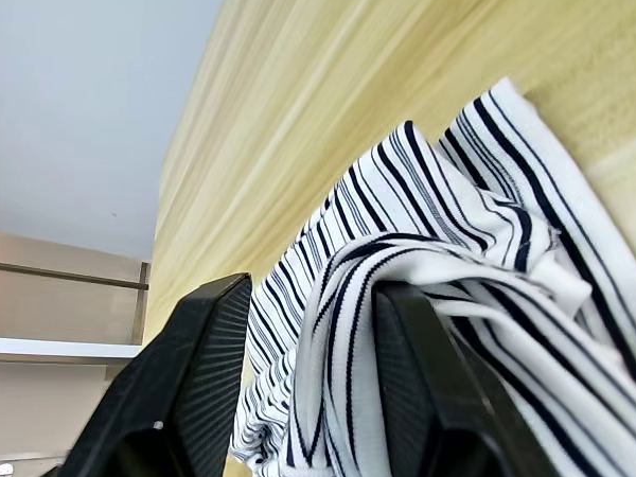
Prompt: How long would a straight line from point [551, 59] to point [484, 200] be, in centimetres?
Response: Roughly 6.9 centimetres.

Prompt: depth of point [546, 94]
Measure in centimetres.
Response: That's 13.4 centimetres.

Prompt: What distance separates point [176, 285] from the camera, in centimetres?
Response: It's about 56.6 centimetres away.

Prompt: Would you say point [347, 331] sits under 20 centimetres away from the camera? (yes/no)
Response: Yes.

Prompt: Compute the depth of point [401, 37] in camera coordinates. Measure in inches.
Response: The depth is 8.5 inches.

